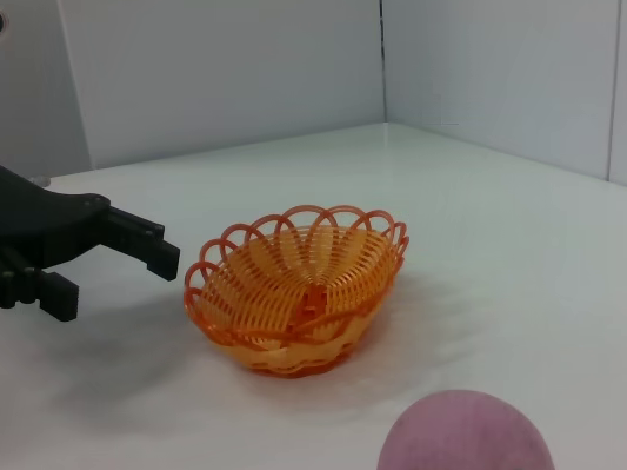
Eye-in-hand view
Query: Please estimate how far the spot at (301, 132) lies from the spot at (35, 442).
A. 0.094 metres B. 0.654 metres C. 0.179 metres D. 0.343 metres
Result: B
Query: quick q: the spot at (233, 438) under 0.2 metres from the cam?
A. Yes B. No
Result: B
Query: How far is it from the spot at (233, 438) over to the spot at (258, 12)?
A. 0.656 metres B. 1.286 metres
Result: A
Query: How far is the spot at (35, 442) from where the picture was taken?
A. 0.350 metres B. 0.166 metres C. 0.738 metres
Result: A
Query: How far away does the spot at (258, 12) sit from the point where this was shot?
A. 0.879 metres B. 0.486 metres
Result: A
Query: Is the spot at (301, 132) nearer to the point the photo was taken from than the spot at (78, 51)?
A. Yes B. No
Result: B
Query: depth of the spot at (39, 456)
A. 0.180 metres B. 0.338 metres C. 0.051 metres D. 0.096 metres
Result: B
Query: Now find how far the spot at (157, 143) is from the spot at (39, 456).
A. 1.166 metres B. 0.294 metres C. 0.586 metres
Result: C
